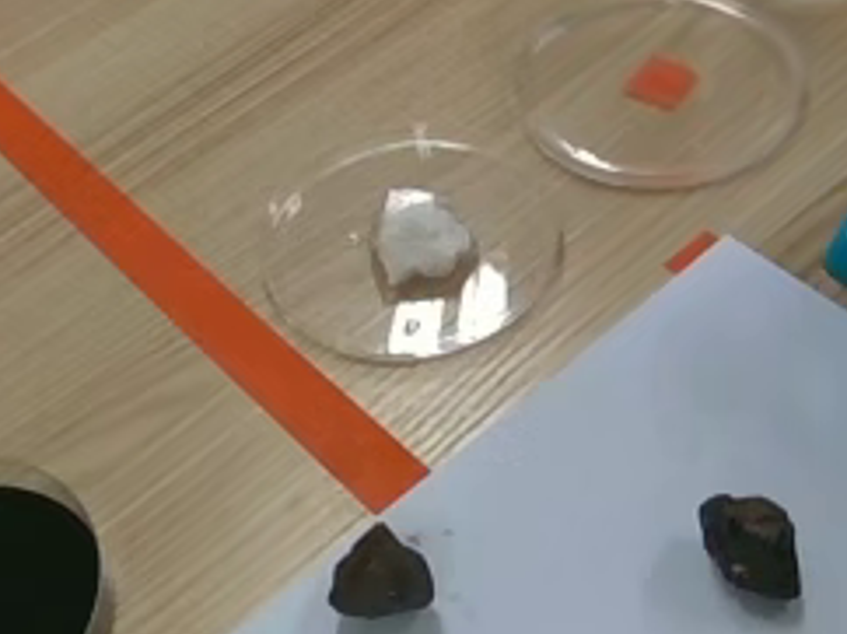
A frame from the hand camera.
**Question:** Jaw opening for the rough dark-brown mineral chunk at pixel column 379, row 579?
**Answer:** 0.023 m

